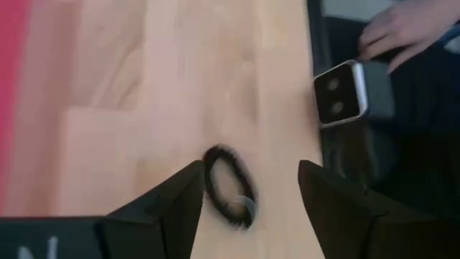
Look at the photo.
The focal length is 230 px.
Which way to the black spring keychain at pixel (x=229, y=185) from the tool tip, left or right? left
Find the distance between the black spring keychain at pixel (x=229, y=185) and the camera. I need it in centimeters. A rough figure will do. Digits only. 17
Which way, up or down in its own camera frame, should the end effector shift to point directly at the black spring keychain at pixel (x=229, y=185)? down
